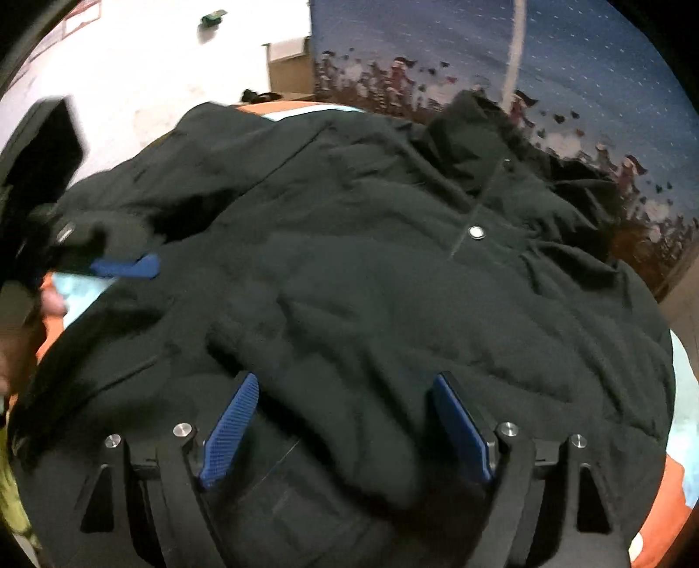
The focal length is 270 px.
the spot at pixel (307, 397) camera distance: 0.12 meters.
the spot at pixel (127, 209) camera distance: 0.21 meters.
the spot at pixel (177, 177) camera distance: 0.21 meters.
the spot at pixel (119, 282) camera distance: 0.20 meters.
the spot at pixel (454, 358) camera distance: 0.13 meters.
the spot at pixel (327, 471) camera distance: 0.13 meters.
